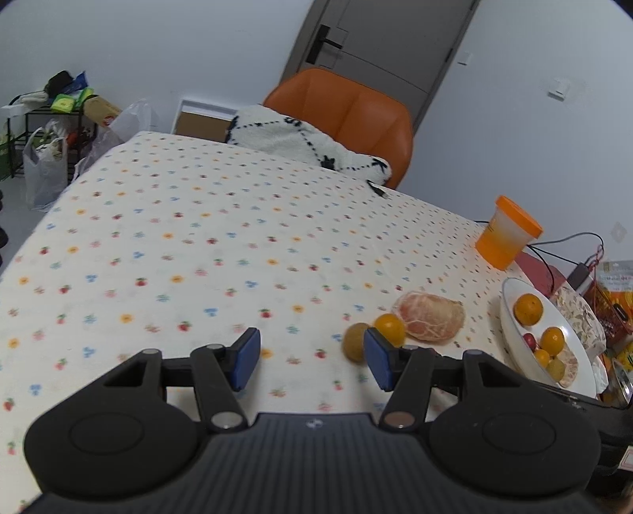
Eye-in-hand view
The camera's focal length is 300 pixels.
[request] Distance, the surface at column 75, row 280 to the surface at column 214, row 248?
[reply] 113 millimeters
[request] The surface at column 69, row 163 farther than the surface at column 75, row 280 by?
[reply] 920 millimeters
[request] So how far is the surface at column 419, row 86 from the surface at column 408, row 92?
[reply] 84 millimeters
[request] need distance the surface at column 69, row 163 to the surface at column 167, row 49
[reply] 773 millimeters
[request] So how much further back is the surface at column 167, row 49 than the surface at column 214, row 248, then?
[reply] 840 millimeters
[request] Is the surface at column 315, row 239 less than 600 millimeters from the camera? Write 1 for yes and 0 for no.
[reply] 1
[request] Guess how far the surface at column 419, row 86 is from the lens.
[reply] 1431 millimeters
